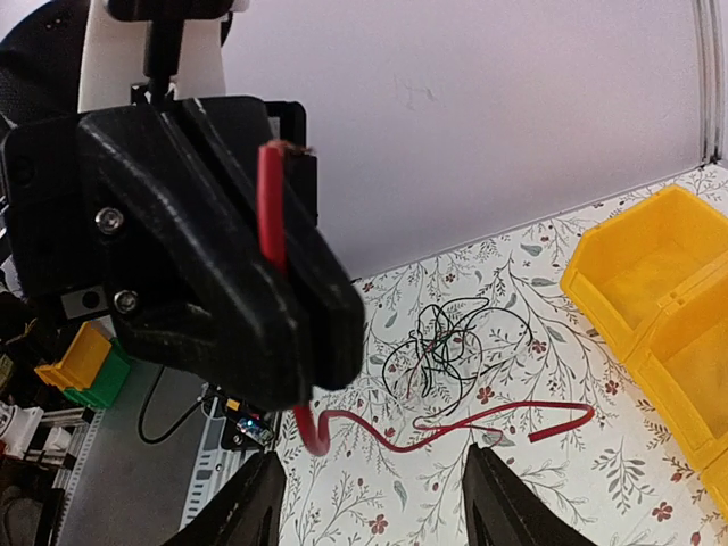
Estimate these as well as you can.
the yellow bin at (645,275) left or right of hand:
right
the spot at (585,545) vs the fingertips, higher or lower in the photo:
lower
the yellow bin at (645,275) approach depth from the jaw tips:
10.1 inches
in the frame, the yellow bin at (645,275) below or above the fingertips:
above
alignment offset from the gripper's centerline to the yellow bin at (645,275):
right by 12.3 inches and down by 2.7 inches
